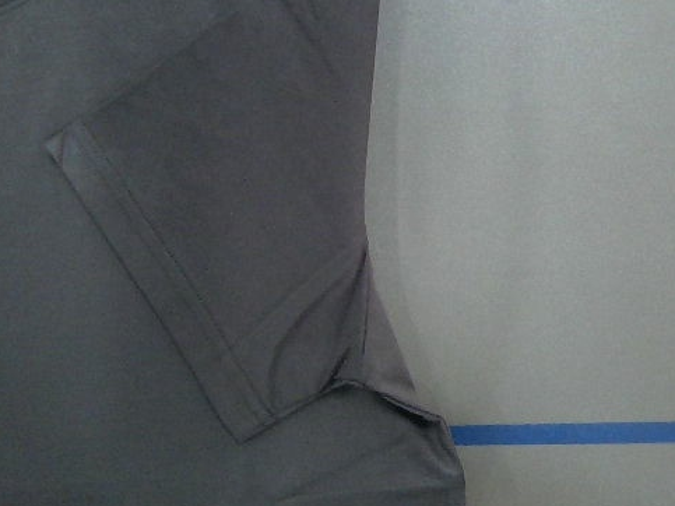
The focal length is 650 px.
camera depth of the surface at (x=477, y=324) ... 29.9 centimeters
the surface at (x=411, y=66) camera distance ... 30.1 centimeters
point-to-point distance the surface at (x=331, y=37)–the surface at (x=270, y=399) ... 17.3 centimeters
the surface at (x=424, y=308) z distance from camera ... 30.2 centimeters
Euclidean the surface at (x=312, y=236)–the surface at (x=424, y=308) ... 6.2 centimeters
